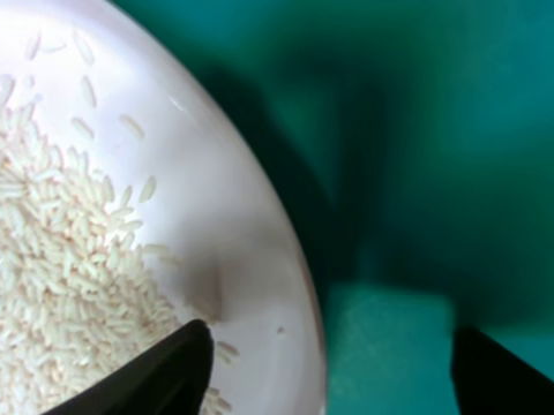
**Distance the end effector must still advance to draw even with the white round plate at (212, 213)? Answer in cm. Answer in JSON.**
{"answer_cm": 1.2}

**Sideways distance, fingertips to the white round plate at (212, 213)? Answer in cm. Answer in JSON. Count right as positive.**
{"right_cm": -2.9}

